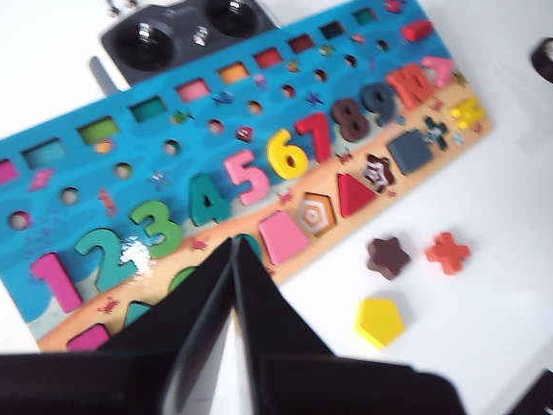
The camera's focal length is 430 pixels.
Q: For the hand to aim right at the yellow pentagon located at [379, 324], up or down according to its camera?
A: Down.
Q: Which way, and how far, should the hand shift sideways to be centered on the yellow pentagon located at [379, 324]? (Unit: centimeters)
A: Right: 9.0 centimetres.
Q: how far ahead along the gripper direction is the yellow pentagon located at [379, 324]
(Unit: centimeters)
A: 13.1 centimetres.
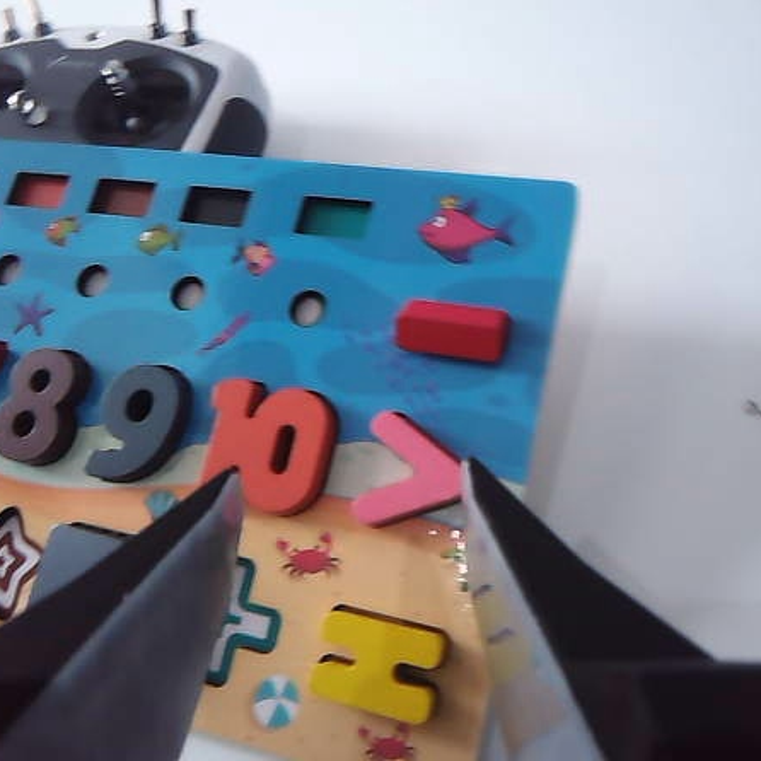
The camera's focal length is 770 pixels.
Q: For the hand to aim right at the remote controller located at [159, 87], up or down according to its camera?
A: Up.
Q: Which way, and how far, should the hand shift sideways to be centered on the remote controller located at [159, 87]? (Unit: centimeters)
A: Left: 9.2 centimetres.
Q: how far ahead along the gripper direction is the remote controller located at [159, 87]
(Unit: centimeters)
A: 23.9 centimetres.
